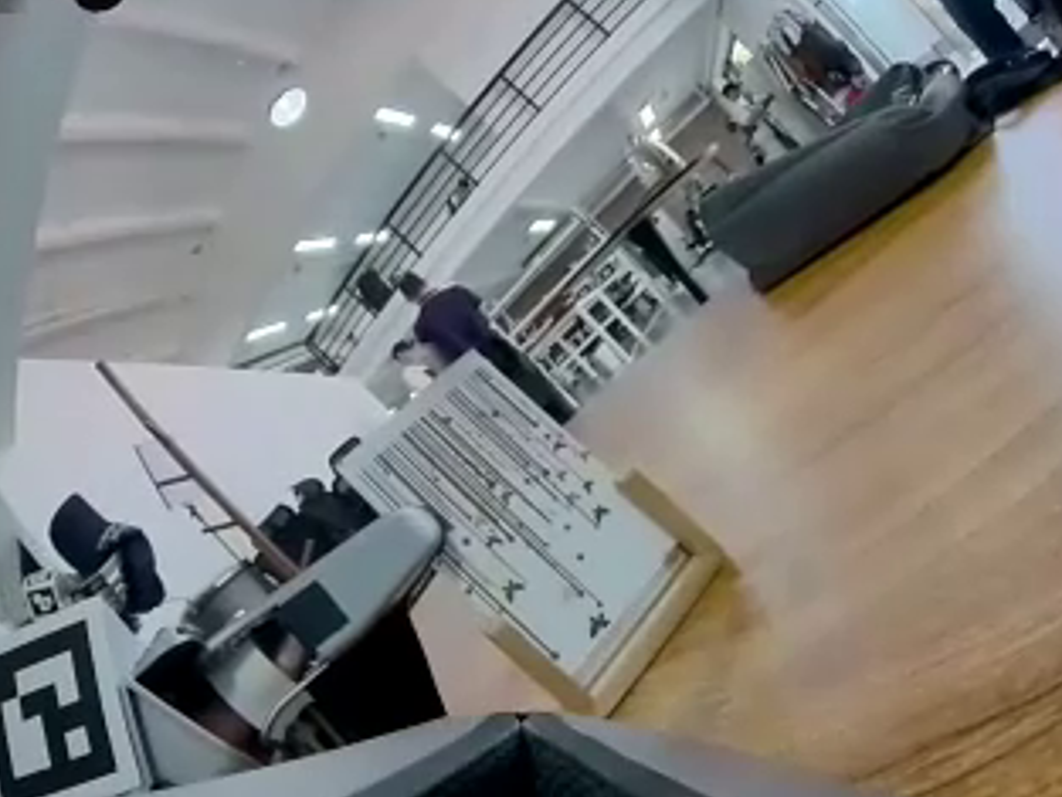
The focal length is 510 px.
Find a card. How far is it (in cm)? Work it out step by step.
Position in the image: (531, 503)
Edges: (406, 408), (638, 632)
Size in pixels = √((638 - 406)² + (632 - 408)²) = 322 px
True size ≈ 14.5 cm
Depth = focal length × true size / size in pixels = 510 × 14.5 / 322 = 23.0 cm
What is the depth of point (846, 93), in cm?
329.6
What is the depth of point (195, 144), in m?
4.572
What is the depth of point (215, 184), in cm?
508.5
